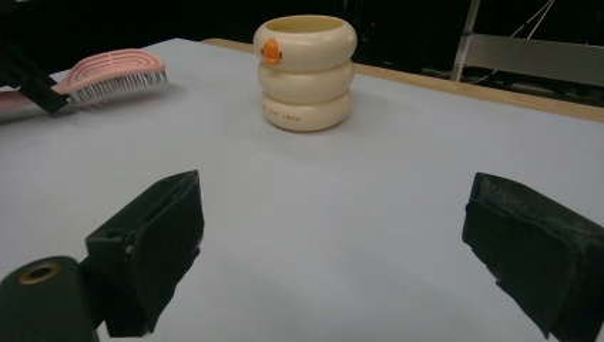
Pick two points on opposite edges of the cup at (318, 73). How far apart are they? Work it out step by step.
Physical size ≈ 9.6 cm
Edge pixels: (258, 73), (353, 73)
Size in the image = 353 - 258 = 95 px
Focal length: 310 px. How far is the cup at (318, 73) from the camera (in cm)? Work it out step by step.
Depth = focal length * physical size / size in the image = 310 * 9.6 / 95 = 31.3 cm
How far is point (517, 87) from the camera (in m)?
1.804
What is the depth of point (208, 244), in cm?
21.4
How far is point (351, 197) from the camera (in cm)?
24.7
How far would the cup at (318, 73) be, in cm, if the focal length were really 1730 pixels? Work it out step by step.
Depth = focal length * physical size / size in the image = 1730 * 9.6 / 95 = 174.8 cm
